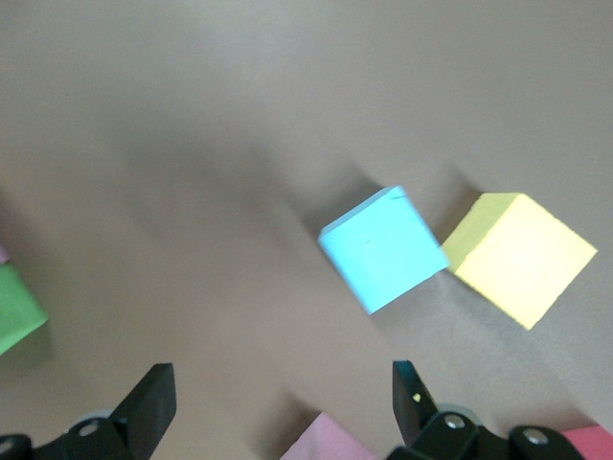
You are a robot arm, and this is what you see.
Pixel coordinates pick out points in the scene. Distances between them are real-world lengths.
straight-line distance the spot at pixel (427, 73) to the spot at pixel (577, 240):
6.0 inches.
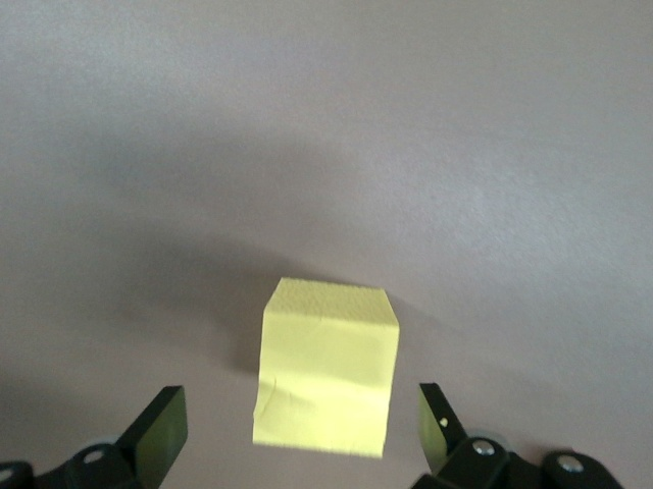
straight-line distance the spot at pixel (394, 284) to the spot at pixel (197, 401):
5.5 inches.
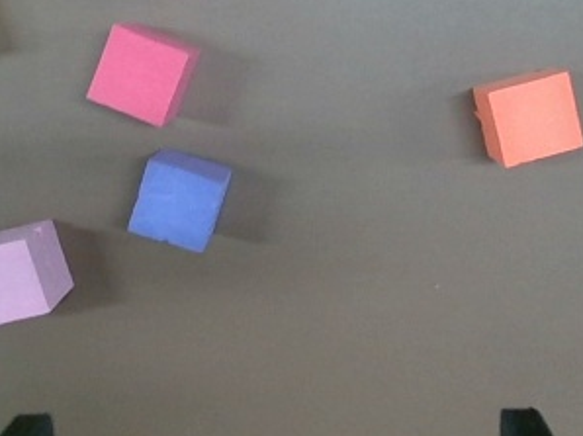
straight-line distance the spot at pixel (574, 139) to the spot at pixel (36, 388):
19.7 inches.
